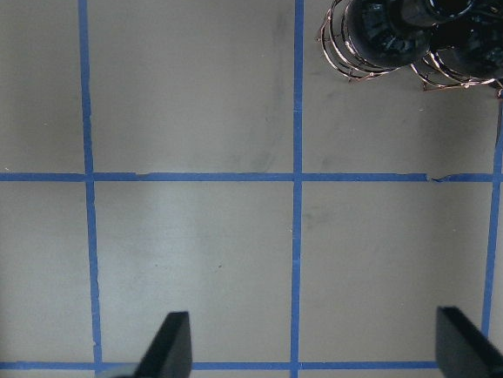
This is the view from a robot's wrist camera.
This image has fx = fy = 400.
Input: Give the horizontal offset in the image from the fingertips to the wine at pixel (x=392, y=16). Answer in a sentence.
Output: Measured left/right from the fingertips, the wine at pixel (x=392, y=16) sits 6.3 cm to the right.
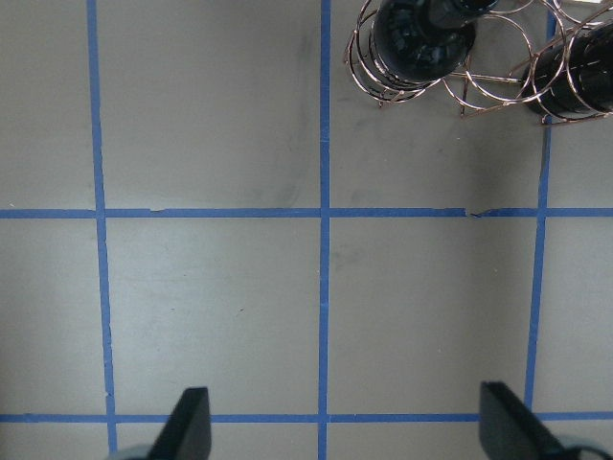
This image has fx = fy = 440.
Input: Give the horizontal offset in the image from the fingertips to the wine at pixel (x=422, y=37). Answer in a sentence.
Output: Measured left/right from the fingertips, the wine at pixel (x=422, y=37) sits 6.1 cm to the right.
